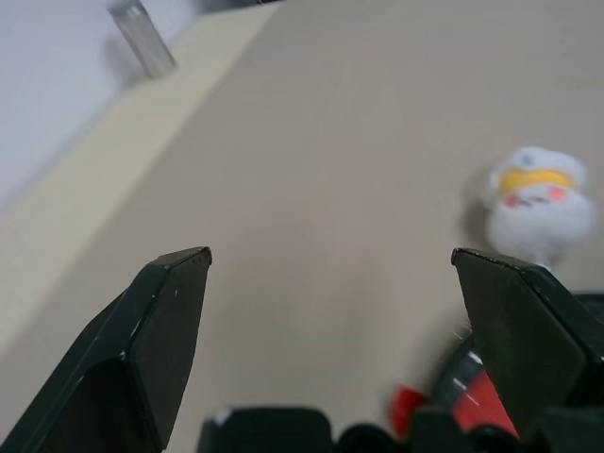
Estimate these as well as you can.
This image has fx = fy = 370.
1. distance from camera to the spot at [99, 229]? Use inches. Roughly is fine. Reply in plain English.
The distance from the camera to the spot at [99, 229] is 16 in.
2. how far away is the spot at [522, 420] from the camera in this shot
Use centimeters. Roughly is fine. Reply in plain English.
The camera sees the spot at [522, 420] at a depth of 7 cm.
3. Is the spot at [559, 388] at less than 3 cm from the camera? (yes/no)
no
